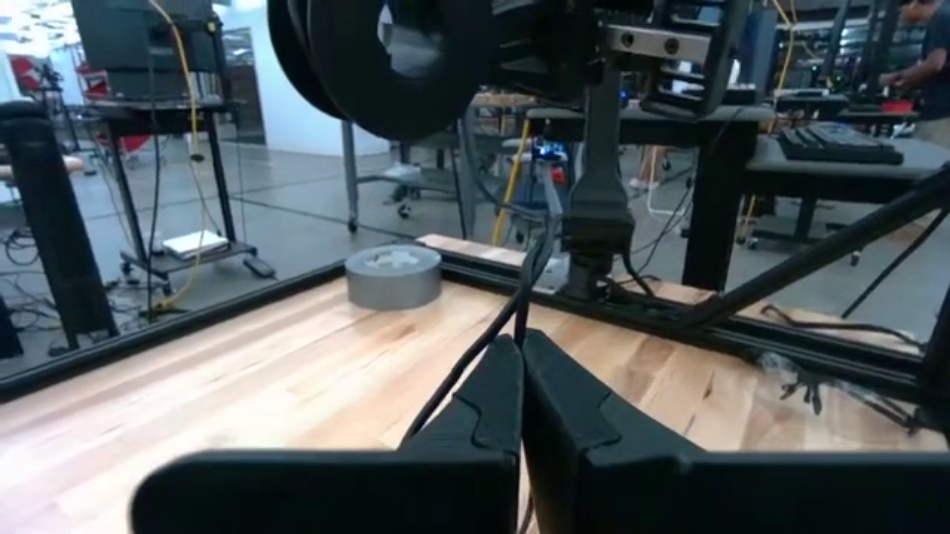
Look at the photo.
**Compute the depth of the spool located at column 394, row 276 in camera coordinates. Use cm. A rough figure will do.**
63 cm.

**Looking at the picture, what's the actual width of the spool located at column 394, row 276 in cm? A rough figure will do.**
13 cm.

